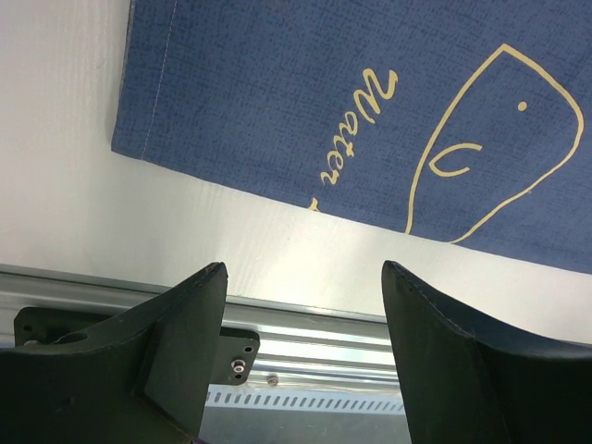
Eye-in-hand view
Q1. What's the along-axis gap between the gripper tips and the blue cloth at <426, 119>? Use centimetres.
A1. 13.8 centimetres

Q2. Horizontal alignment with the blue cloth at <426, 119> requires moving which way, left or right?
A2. right

